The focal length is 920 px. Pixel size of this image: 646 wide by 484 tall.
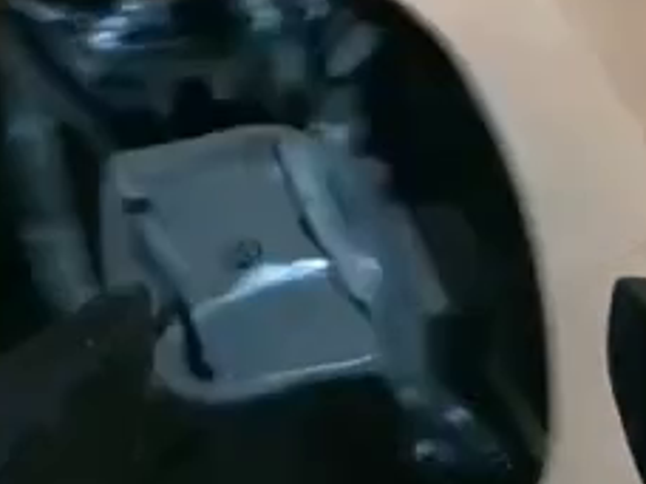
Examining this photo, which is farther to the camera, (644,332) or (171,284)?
(171,284)

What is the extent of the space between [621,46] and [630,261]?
1.68 inches

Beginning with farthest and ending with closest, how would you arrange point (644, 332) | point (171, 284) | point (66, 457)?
point (171, 284) > point (644, 332) > point (66, 457)

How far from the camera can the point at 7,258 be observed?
0.514 ft

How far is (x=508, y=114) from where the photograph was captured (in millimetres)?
174

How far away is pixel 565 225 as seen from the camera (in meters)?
0.168

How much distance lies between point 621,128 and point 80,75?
3.92 inches

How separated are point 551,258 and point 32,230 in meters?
0.090

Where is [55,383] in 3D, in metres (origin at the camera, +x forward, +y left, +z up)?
(0.079, 0.023, -0.012)

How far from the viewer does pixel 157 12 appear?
0.526 ft

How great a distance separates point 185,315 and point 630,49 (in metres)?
0.098

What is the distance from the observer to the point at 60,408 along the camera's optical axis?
0.253 feet

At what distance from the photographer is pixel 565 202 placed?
16.9 centimetres

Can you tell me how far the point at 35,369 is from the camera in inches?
3.25

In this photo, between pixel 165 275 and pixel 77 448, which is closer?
pixel 77 448

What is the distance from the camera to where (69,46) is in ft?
0.525

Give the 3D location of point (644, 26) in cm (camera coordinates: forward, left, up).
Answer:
(18.0, -6.2, 4.2)

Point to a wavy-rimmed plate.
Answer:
(256, 225)
